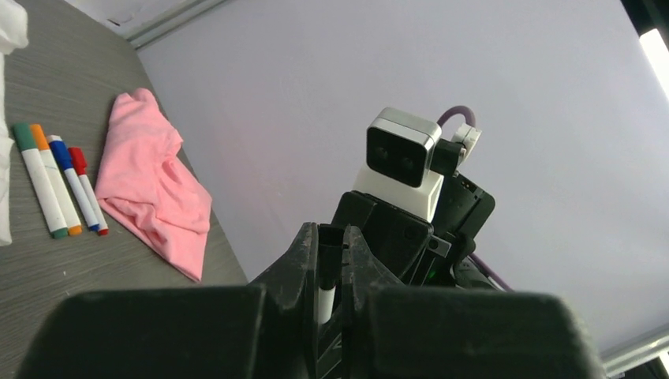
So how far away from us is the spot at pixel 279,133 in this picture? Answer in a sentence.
The camera sees the spot at pixel 279,133 at a depth of 0.703 meters.
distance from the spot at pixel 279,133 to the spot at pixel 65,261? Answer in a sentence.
The actual distance between the spot at pixel 279,133 and the spot at pixel 65,261 is close to 0.452 meters.
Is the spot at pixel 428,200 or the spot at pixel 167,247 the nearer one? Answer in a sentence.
In this photo, of the spot at pixel 428,200 and the spot at pixel 167,247, the one closer to the camera is the spot at pixel 428,200.
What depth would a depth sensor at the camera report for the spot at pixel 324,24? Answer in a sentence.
The image puts the spot at pixel 324,24 at a depth of 0.699 meters.
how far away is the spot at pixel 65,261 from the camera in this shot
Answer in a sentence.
The estimated depth of the spot at pixel 65,261 from the camera is 0.316 meters.
